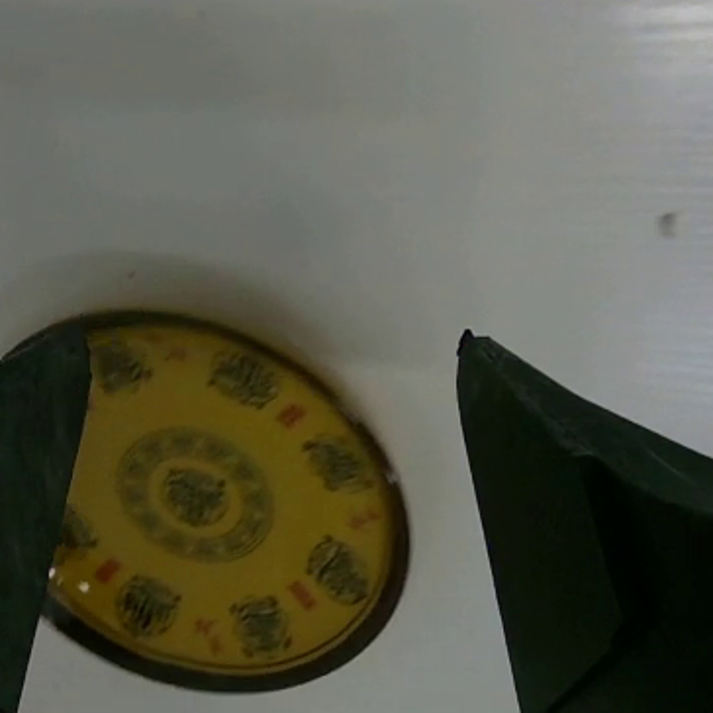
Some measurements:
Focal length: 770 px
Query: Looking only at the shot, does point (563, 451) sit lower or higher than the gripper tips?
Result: Lower.
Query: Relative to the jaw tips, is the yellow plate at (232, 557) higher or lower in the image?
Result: Lower.
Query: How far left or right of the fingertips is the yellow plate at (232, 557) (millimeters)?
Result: 19 millimeters left.
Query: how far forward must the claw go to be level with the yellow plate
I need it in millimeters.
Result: ~9 millimeters.
